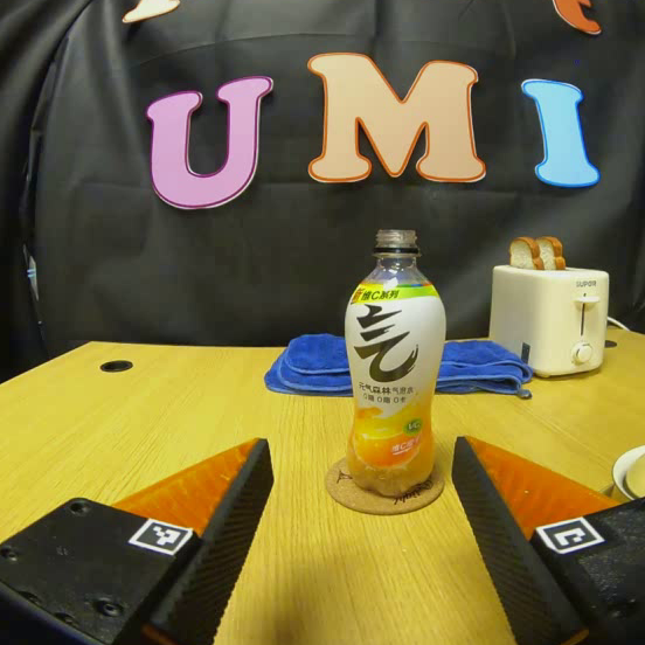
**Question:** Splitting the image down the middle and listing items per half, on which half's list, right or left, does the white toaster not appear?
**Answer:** left

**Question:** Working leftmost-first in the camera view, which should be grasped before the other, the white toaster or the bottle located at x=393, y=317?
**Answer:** the bottle

